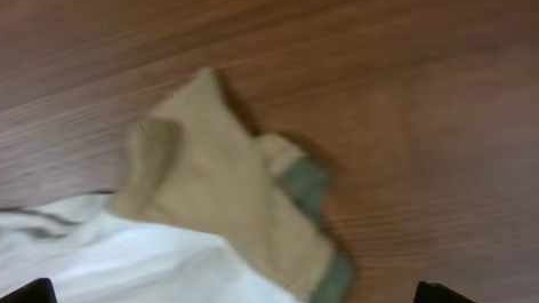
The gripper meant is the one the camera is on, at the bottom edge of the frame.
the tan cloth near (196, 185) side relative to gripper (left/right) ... Left
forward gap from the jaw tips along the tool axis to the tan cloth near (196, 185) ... 5 inches
